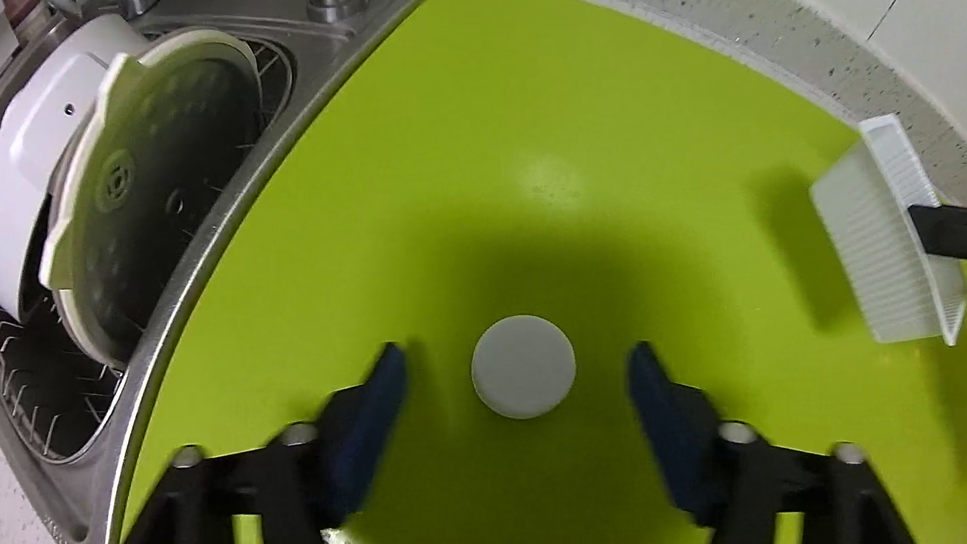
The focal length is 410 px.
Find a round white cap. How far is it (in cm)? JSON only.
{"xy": [523, 375], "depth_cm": 11.8}
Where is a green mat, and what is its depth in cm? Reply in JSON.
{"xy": [581, 116], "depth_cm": 18.6}
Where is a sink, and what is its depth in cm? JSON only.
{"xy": [198, 210], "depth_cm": 15.2}
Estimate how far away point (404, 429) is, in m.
0.117
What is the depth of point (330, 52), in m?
0.200
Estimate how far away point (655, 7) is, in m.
0.248
